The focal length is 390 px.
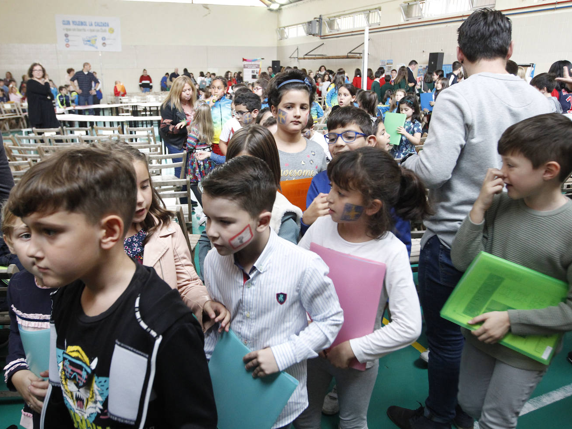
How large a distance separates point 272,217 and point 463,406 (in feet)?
3.38

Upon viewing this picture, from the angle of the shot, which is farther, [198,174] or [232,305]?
[198,174]

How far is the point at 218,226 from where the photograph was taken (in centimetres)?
112

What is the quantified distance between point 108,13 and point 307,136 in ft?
66.5

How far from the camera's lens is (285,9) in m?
21.4

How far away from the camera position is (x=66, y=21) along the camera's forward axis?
59.1ft

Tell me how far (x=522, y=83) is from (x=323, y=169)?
1.00 metres

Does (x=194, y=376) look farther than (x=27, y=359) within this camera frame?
No

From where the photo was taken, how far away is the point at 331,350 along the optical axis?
132 cm

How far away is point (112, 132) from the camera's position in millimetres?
7131

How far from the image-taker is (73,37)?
1824cm

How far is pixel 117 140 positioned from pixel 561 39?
10018 mm

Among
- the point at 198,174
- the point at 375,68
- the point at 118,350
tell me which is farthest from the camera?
the point at 375,68

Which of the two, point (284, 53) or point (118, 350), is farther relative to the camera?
point (284, 53)

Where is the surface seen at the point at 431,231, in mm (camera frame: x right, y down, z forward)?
(619, 71, 1676)

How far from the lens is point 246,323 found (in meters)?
1.23

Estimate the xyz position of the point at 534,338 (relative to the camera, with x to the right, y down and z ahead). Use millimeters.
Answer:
(819, 408, 1295)

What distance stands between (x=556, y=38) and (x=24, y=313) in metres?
10.8

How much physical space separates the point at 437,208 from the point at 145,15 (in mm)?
21750

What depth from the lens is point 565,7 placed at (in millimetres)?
8286

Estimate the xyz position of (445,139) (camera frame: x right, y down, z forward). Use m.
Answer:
(0.61, -0.29, 1.51)

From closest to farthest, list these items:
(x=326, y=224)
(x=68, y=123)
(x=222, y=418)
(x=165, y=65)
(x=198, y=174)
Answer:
1. (x=222, y=418)
2. (x=326, y=224)
3. (x=198, y=174)
4. (x=68, y=123)
5. (x=165, y=65)

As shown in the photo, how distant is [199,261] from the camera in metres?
1.65
